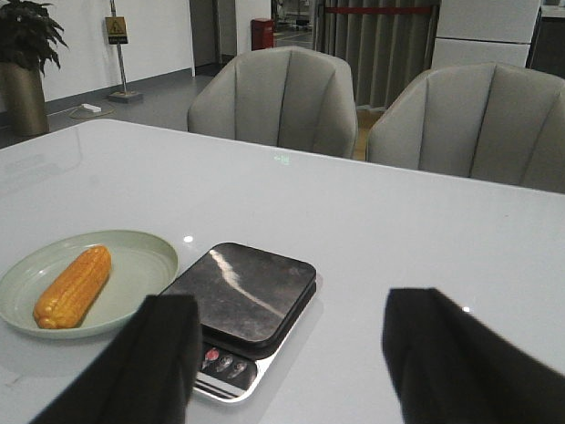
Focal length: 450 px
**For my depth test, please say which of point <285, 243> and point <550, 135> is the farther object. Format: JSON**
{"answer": "point <550, 135>"}

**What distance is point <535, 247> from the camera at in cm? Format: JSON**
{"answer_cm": 64.4}

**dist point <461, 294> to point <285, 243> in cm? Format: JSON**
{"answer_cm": 23.7}

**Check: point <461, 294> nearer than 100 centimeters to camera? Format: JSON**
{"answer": true}

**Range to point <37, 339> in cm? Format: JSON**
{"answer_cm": 46.7}

